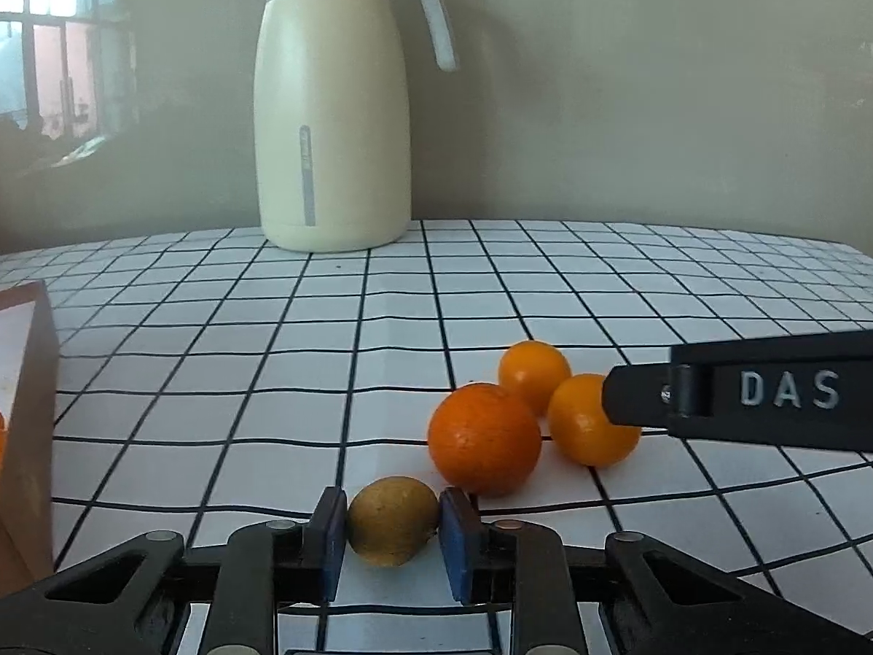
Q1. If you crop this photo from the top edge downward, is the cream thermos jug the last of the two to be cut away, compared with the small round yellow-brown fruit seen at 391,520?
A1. no

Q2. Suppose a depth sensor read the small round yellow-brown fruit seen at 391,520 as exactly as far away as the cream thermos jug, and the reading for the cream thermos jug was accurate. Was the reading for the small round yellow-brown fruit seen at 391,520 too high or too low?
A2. too high

